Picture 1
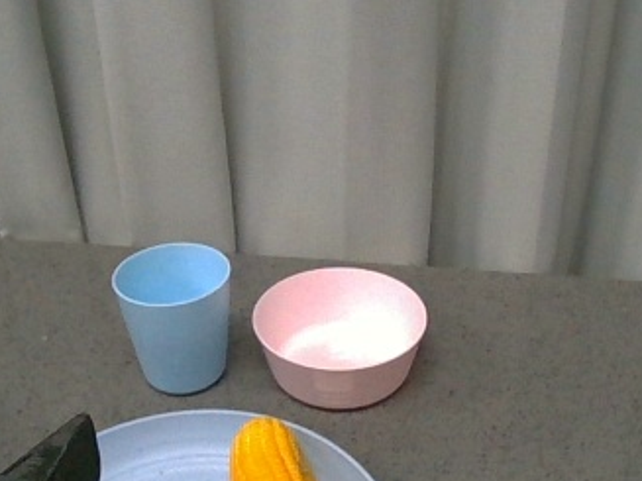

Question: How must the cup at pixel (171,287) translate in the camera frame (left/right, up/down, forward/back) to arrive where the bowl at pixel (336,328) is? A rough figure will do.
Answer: right by 12 cm, then down by 3 cm, then forward by 4 cm

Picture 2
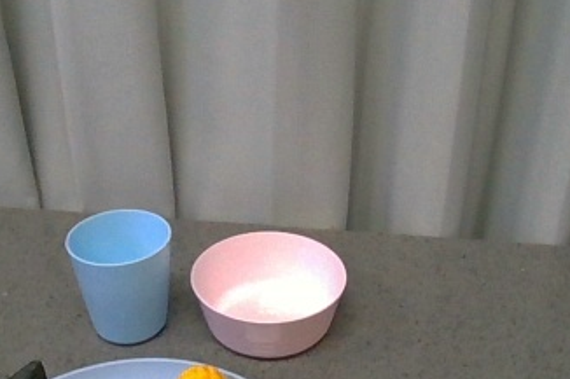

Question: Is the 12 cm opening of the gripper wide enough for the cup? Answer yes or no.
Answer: yes

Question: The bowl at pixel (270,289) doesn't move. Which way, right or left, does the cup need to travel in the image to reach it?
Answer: right

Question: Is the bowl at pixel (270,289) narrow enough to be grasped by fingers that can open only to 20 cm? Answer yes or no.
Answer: yes

